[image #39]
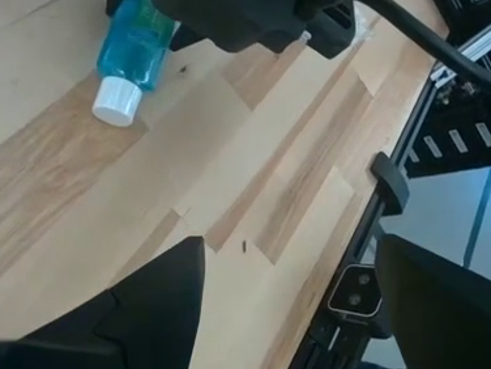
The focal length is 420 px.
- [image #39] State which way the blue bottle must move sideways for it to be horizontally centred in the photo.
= right
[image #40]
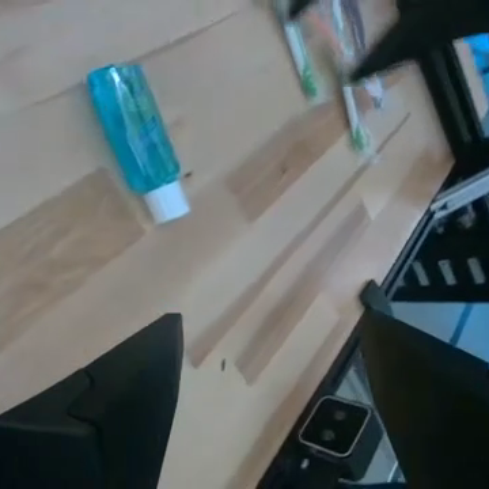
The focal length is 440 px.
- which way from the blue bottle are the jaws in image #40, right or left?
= right
